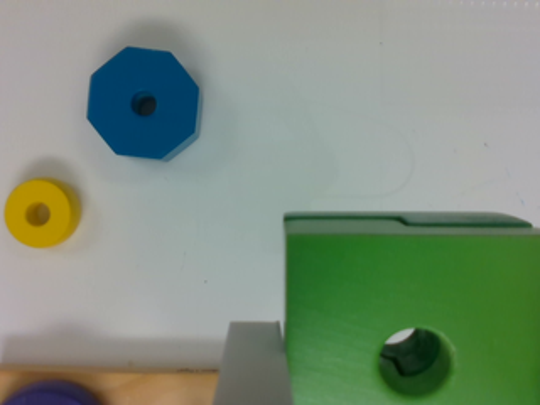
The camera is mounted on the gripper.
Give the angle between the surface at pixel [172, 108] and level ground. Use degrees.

2

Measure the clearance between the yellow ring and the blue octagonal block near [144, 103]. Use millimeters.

43

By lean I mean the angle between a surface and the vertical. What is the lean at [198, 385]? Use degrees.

88

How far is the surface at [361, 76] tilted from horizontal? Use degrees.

0

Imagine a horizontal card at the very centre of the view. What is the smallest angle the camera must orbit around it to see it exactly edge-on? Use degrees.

88

